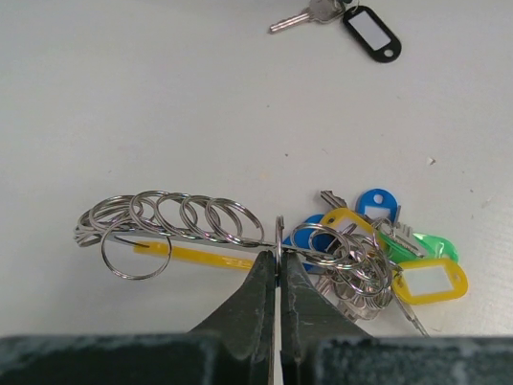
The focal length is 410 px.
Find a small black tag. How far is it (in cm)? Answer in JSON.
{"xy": [367, 28], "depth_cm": 27.3}
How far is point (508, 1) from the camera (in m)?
0.268
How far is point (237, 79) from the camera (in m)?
0.274
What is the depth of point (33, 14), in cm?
31.2
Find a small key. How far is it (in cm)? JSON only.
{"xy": [324, 9], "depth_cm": 28.1}
